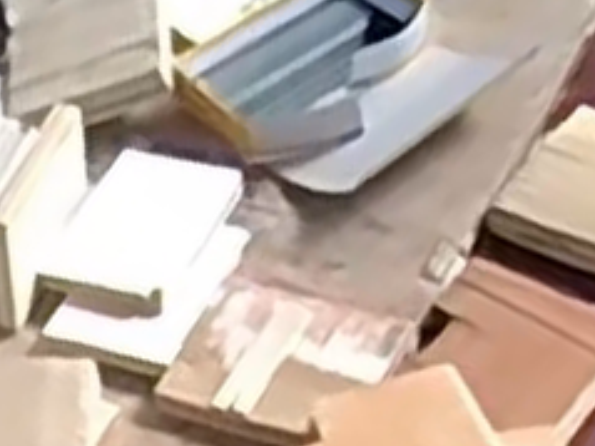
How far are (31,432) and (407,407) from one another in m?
0.142

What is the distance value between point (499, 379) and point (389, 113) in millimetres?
178

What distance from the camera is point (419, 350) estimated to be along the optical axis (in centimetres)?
78.6

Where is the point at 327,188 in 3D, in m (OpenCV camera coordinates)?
(0.014, -0.016, 0.858)

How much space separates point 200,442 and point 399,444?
114mm

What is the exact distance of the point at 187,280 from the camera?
0.817m

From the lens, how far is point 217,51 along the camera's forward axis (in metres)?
0.930

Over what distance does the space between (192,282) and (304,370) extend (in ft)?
0.272

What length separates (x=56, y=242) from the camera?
2.796 ft

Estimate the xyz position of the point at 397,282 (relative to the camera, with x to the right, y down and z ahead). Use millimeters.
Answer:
(45, 27, 822)

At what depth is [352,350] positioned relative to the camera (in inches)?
30.36

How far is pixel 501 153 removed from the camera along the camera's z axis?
887mm

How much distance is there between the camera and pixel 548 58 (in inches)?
37.13

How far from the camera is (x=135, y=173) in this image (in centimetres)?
86.7

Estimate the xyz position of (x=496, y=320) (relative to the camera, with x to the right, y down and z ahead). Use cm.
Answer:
(8.6, 4.2, 78.6)

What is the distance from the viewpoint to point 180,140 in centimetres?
90.3
